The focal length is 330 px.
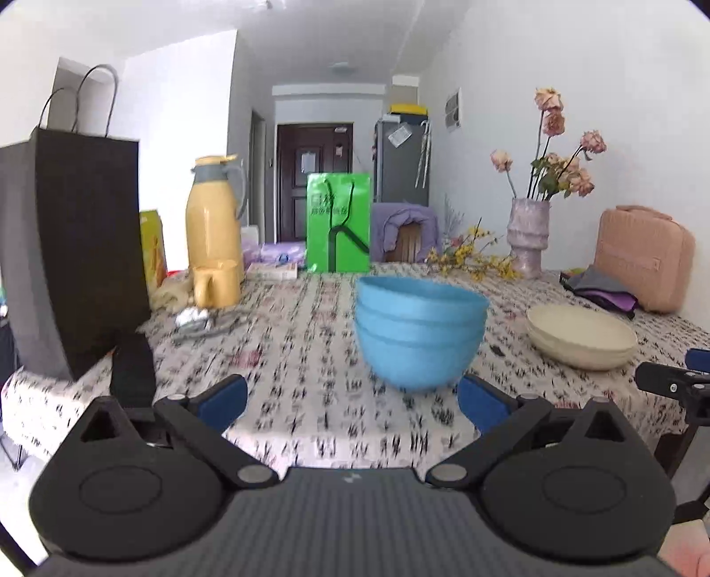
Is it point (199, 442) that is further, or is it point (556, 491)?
point (199, 442)

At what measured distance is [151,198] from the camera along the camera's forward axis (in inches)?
110.25

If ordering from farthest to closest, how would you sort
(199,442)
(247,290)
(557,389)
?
(247,290)
(557,389)
(199,442)

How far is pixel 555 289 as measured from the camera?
79.9cm

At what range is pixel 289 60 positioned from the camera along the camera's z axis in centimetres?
331.0

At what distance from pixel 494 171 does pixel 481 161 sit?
235 millimetres

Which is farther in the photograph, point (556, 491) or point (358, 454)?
point (358, 454)

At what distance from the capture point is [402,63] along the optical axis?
124.14 inches

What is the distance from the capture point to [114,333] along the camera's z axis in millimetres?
421

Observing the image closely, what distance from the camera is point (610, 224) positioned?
74.0 centimetres

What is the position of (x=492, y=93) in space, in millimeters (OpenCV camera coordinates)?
(887, -1283, 1693)

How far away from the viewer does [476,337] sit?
1.065 feet

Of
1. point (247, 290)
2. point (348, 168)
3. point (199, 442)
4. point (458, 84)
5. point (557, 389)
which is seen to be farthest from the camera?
point (348, 168)

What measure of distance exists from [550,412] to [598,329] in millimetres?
538

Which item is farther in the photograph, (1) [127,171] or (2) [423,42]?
(2) [423,42]

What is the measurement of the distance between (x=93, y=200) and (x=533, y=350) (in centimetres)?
69.7

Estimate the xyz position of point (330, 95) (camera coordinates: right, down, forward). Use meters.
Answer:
(-0.350, -3.092, 4.456)

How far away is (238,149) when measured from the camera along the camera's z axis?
3.113 meters

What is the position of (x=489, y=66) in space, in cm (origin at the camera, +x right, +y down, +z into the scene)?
(88.8, -149.8, 165.5)

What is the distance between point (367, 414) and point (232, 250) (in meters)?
0.575

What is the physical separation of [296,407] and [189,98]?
3390mm

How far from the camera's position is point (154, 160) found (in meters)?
2.690

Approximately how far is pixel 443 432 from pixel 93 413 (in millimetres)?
291
